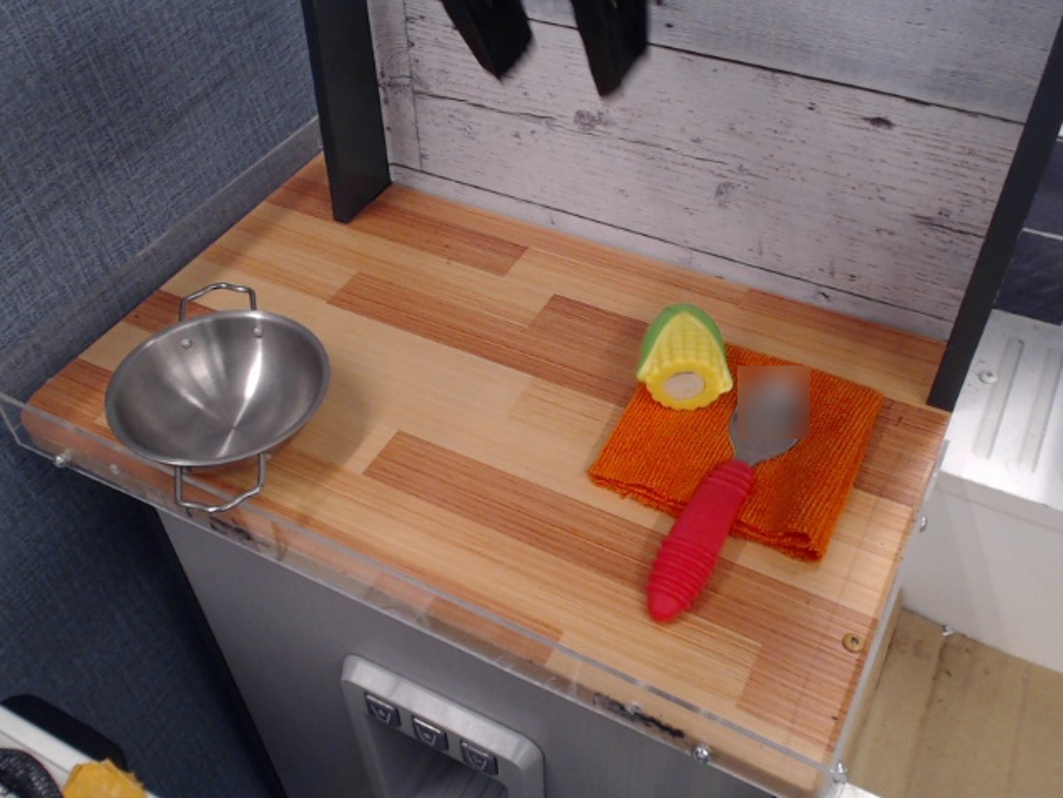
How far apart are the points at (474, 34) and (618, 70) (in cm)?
6.5
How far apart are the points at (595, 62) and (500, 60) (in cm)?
5.7
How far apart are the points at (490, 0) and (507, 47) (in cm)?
2.0
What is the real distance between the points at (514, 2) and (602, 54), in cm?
6.5
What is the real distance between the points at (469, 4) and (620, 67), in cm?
6.7
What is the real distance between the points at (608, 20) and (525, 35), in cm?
7.8
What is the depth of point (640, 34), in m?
0.383
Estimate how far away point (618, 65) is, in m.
0.373
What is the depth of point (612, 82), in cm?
37.9
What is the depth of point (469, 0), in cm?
39.1
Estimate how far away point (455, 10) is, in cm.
39.4
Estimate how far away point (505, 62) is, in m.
0.418
